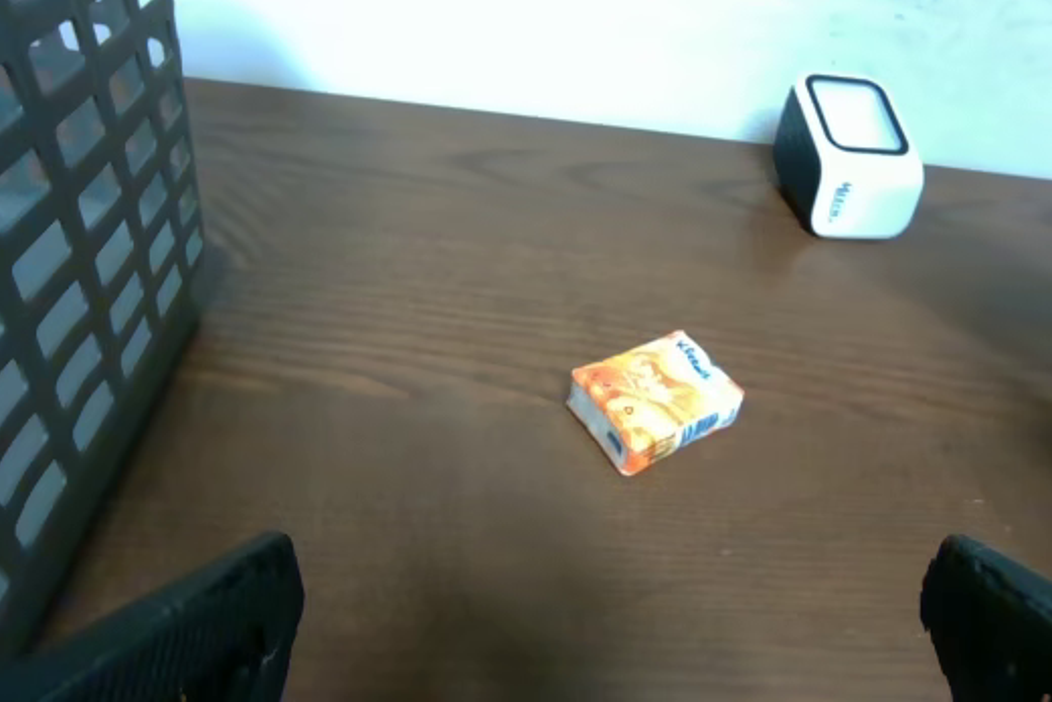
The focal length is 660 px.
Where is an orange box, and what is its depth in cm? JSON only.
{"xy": [654, 401], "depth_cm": 31.4}
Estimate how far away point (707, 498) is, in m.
0.312
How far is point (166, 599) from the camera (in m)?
0.069
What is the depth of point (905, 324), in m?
0.442
